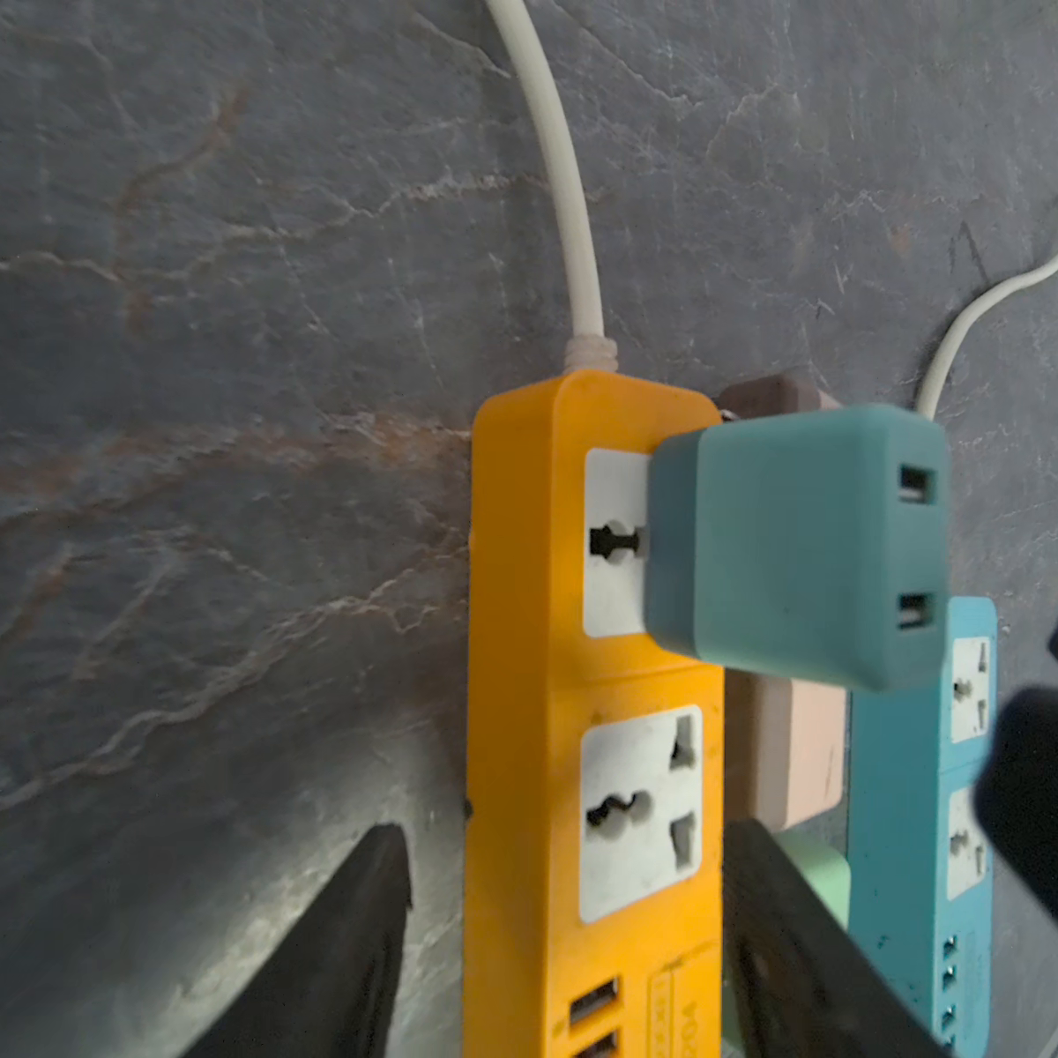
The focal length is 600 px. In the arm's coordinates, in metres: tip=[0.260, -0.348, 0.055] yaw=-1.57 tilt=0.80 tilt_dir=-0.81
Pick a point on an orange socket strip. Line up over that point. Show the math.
Orange socket strip: pixel (569, 986)
Where the gripper would land: (434, 786)
Offset right in the picture ≈ 0.012 m
Offset up in the picture ≈ -0.028 m
Picture right, in the arm's axes = (cos(yaw), sin(yaw)) = (cos(-1.57), sin(-1.57)) = (0.001, -1.000)
Picture up, in the arm's axes = (-sin(yaw), cos(yaw)) = (1.000, 0.001)
Move = offset right * picture right + offset up * picture up = 0.012 * (0.001, -1.000) + (-0.028) * (1.000, 0.001) = (-0.028, -0.012) m
Target = tip + move = (0.260, -0.348) + (-0.028, -0.012) = (0.232, -0.360) m
Length of the move = sqrt((-0.028)^2 + (-0.012)^2) = 0.030 m
Lined up before the move (within 0.02 m)? 0.030 >= 0.02, so no
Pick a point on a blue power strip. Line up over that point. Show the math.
Blue power strip: pixel (922, 935)
Where the gripper would land: (434, 786)
Offset right in the picture ≈ 0.165 m
Offset up in the picture ≈ -0.075 m
Picture right, in the arm's axes = (cos(yaw), sin(yaw)) = (cos(-1.57), sin(-1.57)) = (0.001, -1.000)
Picture up, in the arm's axes = (-sin(yaw), cos(yaw)) = (1.000, 0.001)
Move = offset right * picture right + offset up * picture up = 0.165 * (0.001, -1.000) + (-0.075) * (1.000, 0.001) = (-0.075, -0.165) m
Target = tip + move = (0.260, -0.348) + (-0.075, -0.165) = (0.185, -0.513) m
Length of the move = sqrt((-0.075)^2 + (-0.165)^2) = 0.181 m
Lined up before the move (within 0.02 m)? 0.181 >= 0.02, so no
